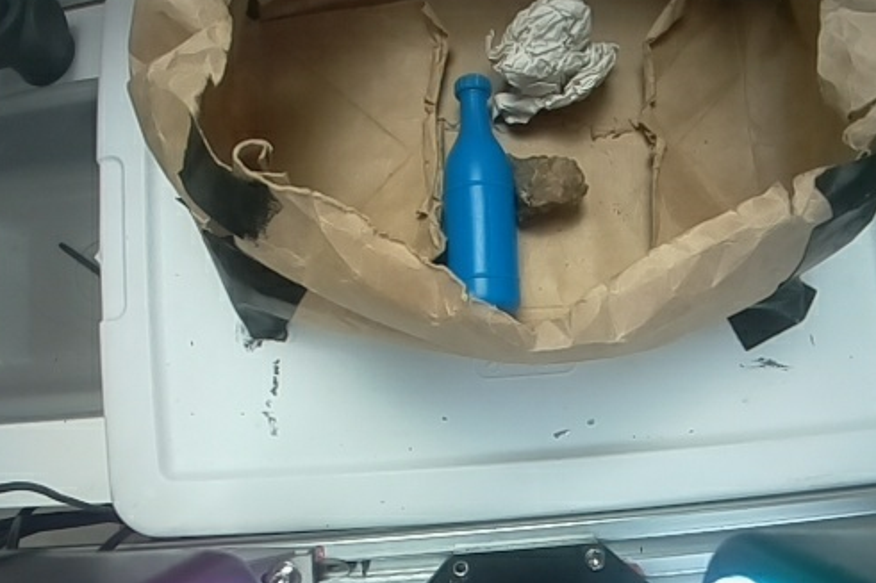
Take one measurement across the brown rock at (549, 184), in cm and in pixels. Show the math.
Actual span ≈ 2.9 cm
Edges: (518, 190), (583, 178)
Span in the image = √((583 - 518)² + (190 - 178)²) = 66 px
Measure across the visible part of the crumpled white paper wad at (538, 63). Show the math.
Actual span ≈ 5.9 cm
Edges: (493, 109), (591, 11)
Span in the image = √((591 - 493)² + (109 - 11)²) = 139 px
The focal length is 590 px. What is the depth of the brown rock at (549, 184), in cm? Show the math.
Depth = focal length · actual span / span in the image = 590 · 2.9 / 66 = 25.9 cm
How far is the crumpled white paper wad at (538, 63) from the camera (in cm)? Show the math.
Depth = focal length · actual span / span in the image = 590 · 5.9 / 139 = 25.0 cm
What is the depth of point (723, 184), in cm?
27.6
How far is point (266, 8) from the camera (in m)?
0.276
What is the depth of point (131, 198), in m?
0.290
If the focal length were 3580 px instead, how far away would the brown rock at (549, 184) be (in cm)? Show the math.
Depth = focal length · actual span / span in the image = 3580 · 2.9 / 66 = 157.3 cm
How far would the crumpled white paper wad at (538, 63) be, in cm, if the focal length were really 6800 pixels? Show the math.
Depth = focal length · actual span / span in the image = 6800 · 5.9 / 139 = 288.6 cm
